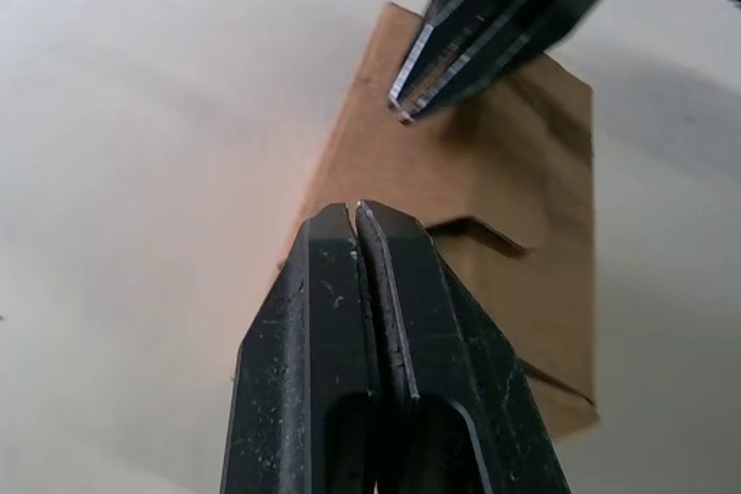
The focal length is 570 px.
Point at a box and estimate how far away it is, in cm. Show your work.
Position in the image: (493, 169)
Edge pixels: (324, 154), (592, 264)
Span in pixels = √((592 − 324)² + (264 − 154)²) = 290 px
Real span ≈ 6.5 cm
Depth = focal length × real span ÷ span in pixels = 570 × 6.5 ÷ 290 = 12.8 cm
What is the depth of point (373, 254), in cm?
7.5
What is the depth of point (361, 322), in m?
0.06
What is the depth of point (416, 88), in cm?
12.9
